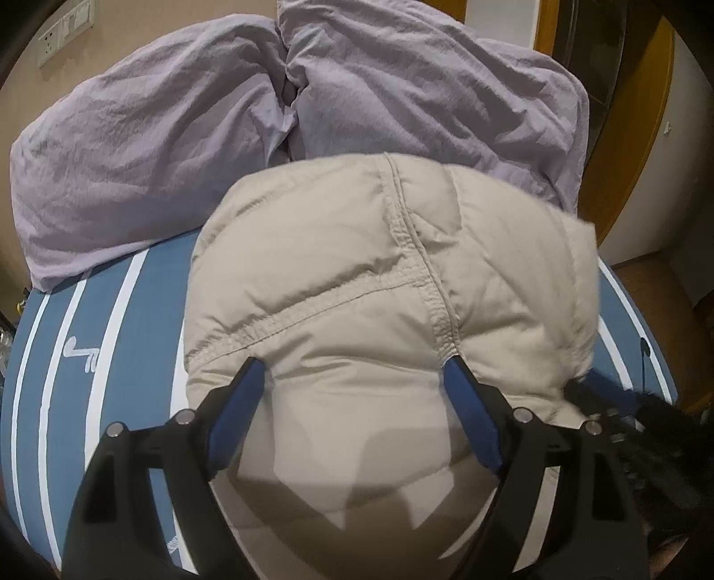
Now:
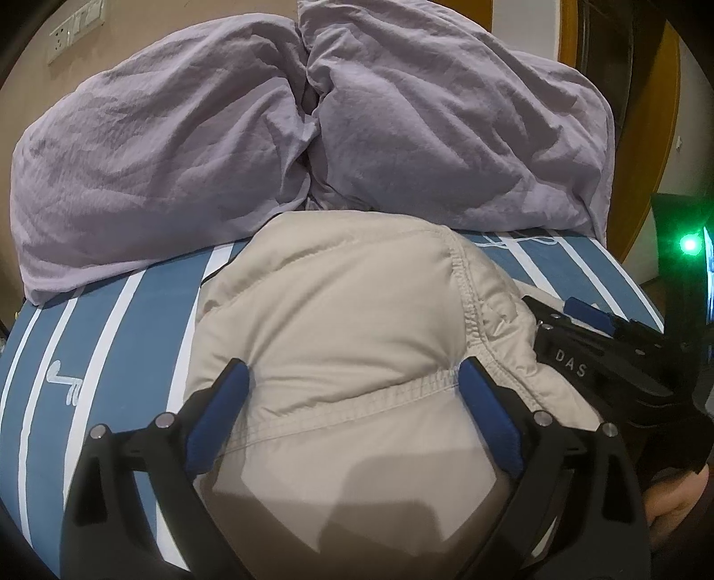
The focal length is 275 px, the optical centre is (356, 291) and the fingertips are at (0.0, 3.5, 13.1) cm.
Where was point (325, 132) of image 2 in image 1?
[302, 123]
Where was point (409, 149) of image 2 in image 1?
[374, 137]
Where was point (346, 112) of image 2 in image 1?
[319, 106]
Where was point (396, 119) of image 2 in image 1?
[362, 111]
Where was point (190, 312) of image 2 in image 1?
[191, 282]
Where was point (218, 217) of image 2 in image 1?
[212, 200]
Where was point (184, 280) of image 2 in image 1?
[184, 255]
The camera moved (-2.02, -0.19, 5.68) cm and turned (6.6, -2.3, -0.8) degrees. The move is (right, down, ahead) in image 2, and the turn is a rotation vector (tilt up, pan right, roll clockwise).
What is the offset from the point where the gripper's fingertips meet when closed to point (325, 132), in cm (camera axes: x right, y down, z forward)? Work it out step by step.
Same point in image 1: (302, 123)
Lens distortion: too large to triangulate
Depth ≈ 27.8 cm
Right of the camera ≈ -3.5 cm
Down from the camera ≈ -18.4 cm
From the fingertips = (right, down, depth) − fingertips = (-3.5, -18.4, 27.8) − (0.0, 3.5, 13.1) = (-3.5, -21.9, 14.7) cm
Between the fingers? no
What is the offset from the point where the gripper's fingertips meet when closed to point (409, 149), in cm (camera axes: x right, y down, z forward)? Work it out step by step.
Same point in image 1: (374, 137)
Lens distortion: too large to triangulate
Depth ≈ 26.9 cm
Right of the camera ≈ 5.8 cm
Down from the camera ≈ -15.6 cm
From the fingertips = (right, down, depth) − fingertips = (5.8, -15.6, 26.9) − (0.0, 3.5, 13.1) = (5.8, -19.1, 13.8) cm
Between the fingers? no
